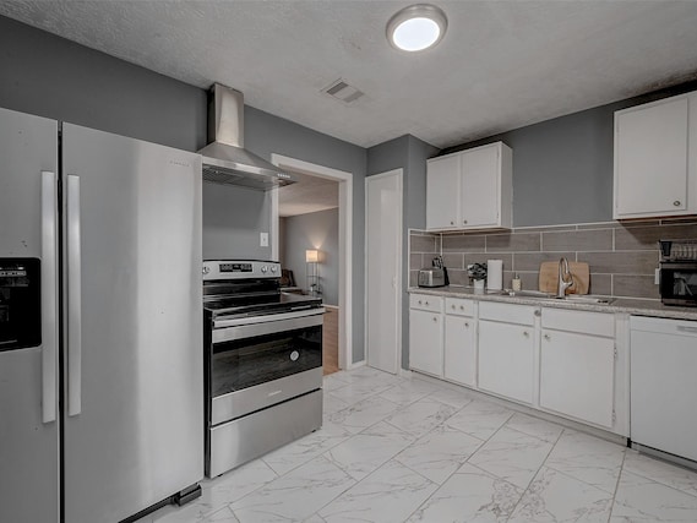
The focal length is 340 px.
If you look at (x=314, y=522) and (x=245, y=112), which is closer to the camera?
(x=314, y=522)

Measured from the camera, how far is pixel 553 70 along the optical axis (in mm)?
2241

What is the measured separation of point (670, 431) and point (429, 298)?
183 cm

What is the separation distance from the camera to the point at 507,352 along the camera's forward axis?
270 centimetres

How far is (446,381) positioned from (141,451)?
2465 millimetres

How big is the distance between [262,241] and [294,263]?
6661 mm

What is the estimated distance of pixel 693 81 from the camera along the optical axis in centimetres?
234

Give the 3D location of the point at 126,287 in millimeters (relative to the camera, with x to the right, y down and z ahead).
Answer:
(-961, 112, 1476)

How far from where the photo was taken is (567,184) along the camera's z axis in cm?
296

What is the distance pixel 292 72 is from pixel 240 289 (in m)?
1.56

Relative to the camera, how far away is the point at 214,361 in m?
1.83

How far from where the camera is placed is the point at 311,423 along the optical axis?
90.9 inches

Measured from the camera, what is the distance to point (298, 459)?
204cm

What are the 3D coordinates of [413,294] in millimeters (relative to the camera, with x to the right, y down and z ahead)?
(659, 336, 3420)

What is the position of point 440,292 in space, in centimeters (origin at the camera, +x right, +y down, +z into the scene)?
(87, 29, 318)

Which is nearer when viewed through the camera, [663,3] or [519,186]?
[663,3]

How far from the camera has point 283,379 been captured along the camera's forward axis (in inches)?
83.8

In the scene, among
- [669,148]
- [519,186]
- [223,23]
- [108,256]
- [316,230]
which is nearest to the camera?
[108,256]

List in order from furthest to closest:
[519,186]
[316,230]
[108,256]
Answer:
[316,230] → [519,186] → [108,256]

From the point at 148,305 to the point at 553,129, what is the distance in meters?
3.42

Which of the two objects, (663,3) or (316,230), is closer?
(663,3)

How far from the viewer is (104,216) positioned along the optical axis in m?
1.42

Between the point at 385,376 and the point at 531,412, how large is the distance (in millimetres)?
1361
